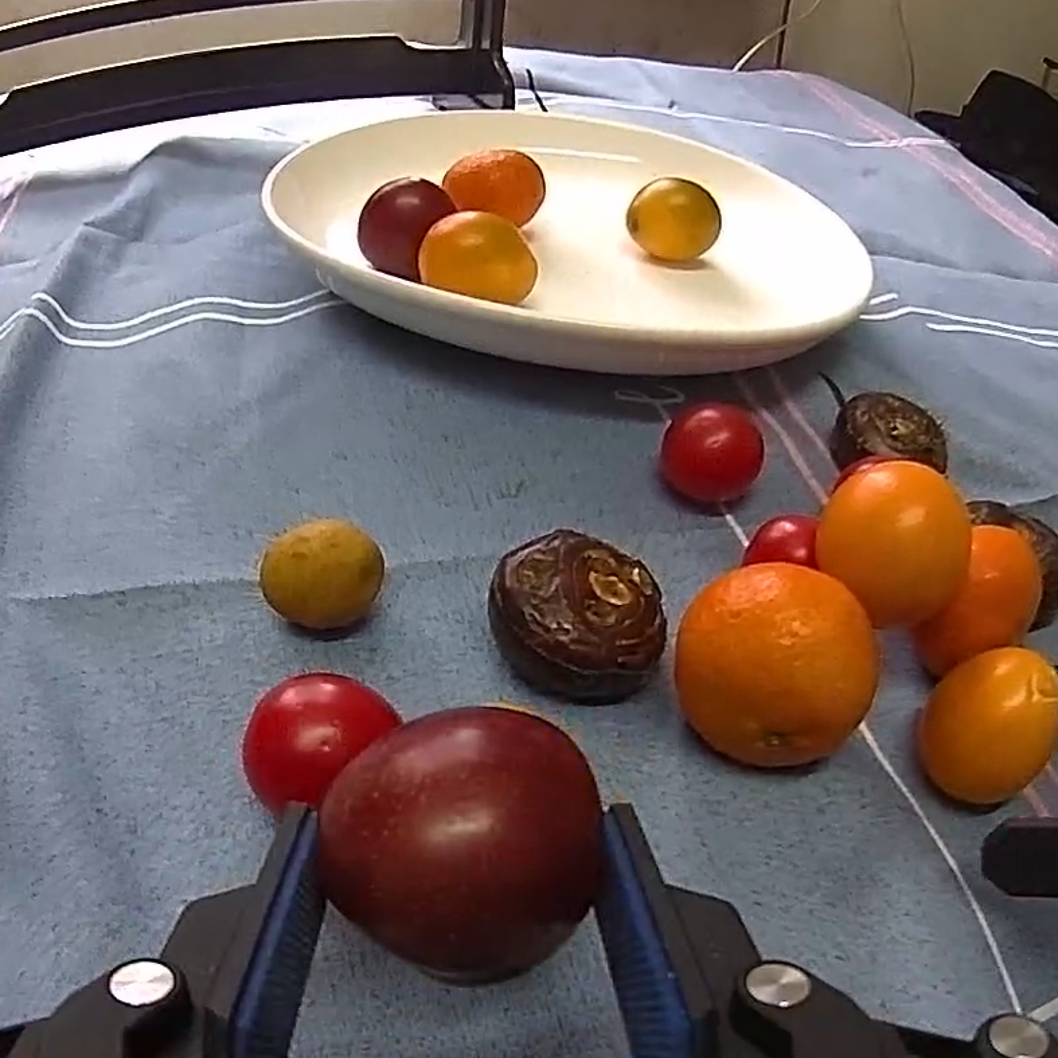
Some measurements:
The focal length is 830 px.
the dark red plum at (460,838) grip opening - 38 mm.
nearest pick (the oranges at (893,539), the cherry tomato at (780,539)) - The oranges.
